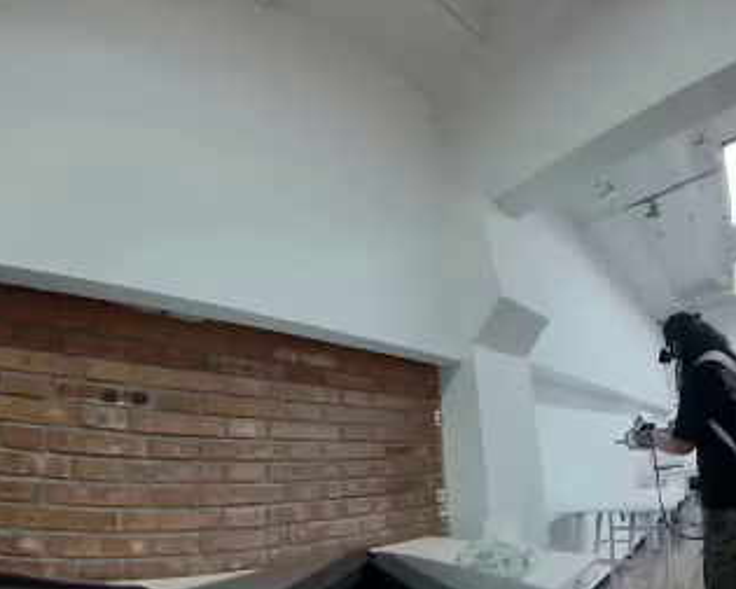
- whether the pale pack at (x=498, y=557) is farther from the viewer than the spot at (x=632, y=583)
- Nope
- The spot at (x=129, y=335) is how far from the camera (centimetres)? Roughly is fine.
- 78cm
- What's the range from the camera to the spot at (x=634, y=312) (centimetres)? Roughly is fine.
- 354cm
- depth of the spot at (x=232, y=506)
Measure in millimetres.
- 743mm
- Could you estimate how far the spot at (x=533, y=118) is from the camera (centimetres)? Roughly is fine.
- 145cm
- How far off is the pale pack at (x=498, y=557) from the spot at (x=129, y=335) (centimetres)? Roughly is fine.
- 101cm
